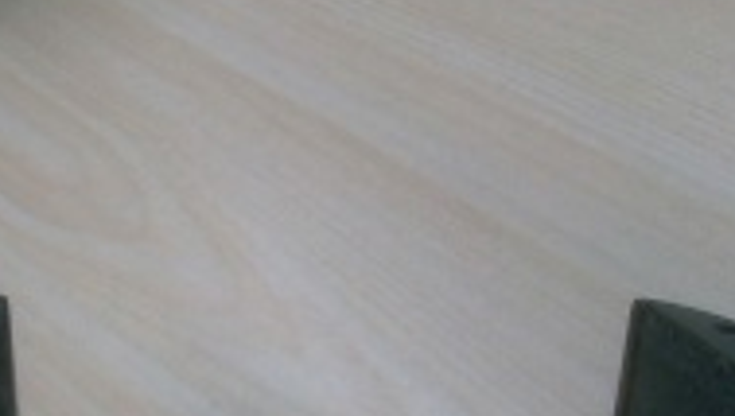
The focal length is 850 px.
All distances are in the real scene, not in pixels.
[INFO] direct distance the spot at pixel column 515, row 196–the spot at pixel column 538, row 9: 6 centimetres.
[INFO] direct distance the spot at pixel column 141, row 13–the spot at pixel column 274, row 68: 5 centimetres.
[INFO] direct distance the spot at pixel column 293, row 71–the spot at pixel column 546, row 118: 6 centimetres.
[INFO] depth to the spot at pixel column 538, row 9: 21 centimetres.
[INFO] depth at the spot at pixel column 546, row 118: 19 centimetres.
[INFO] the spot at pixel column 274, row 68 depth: 21 centimetres.
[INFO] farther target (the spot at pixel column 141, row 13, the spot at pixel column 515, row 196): The spot at pixel column 141, row 13.
